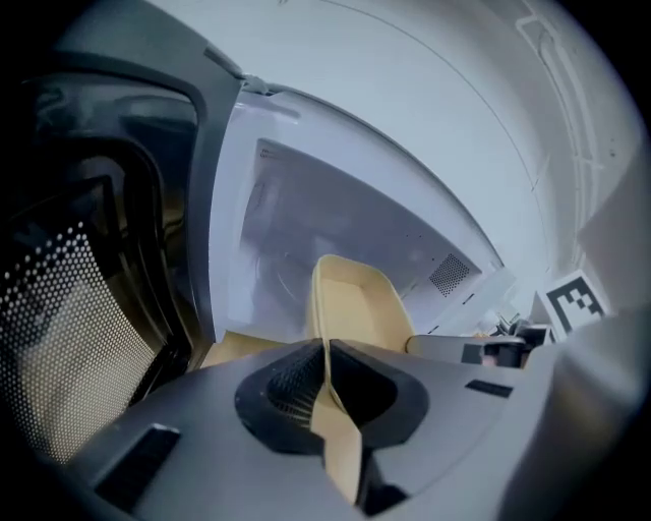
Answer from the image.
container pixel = x=355, y=300
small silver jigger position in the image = not found
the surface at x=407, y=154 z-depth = 3.2 inches
